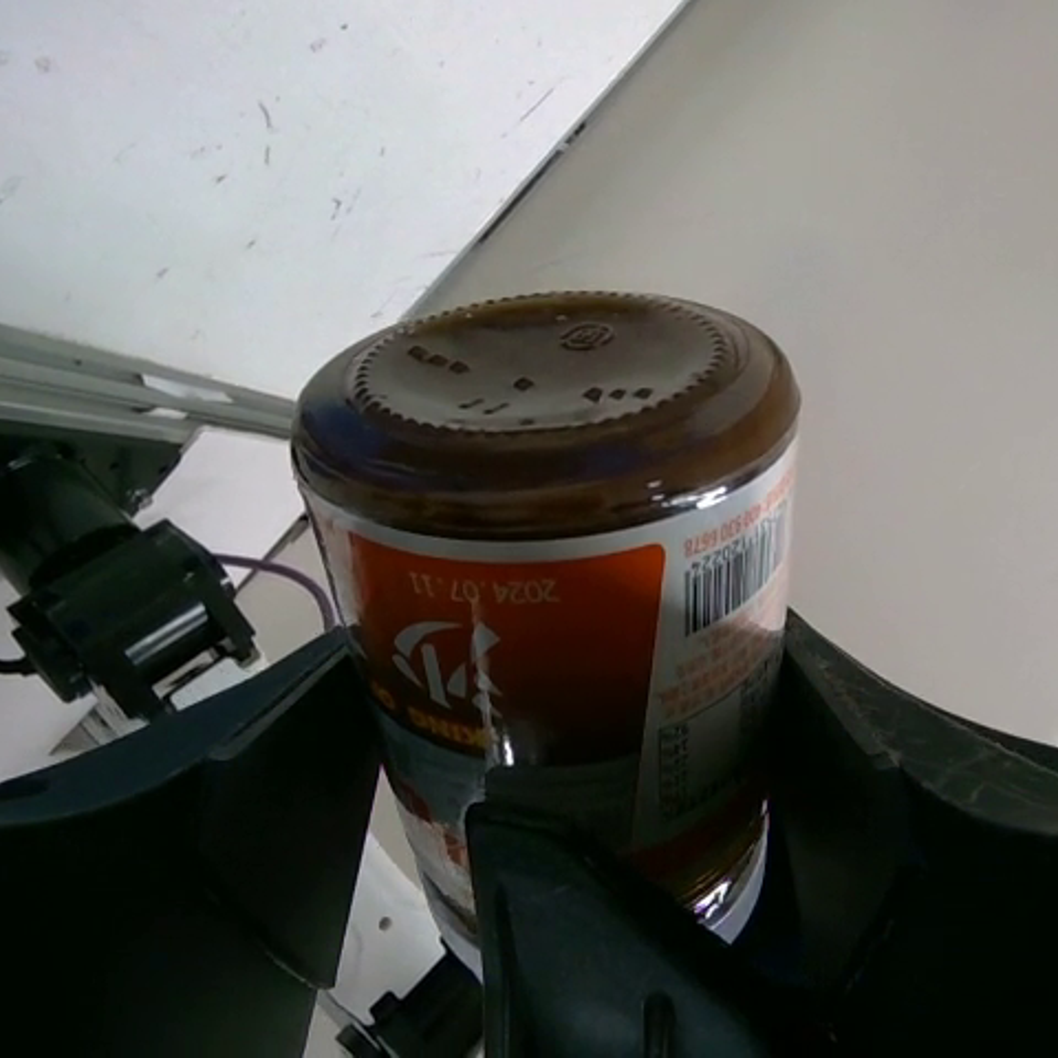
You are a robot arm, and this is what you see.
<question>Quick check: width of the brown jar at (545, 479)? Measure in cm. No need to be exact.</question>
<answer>5 centimetres</answer>
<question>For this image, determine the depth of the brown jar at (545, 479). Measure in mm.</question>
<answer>86 millimetres</answer>
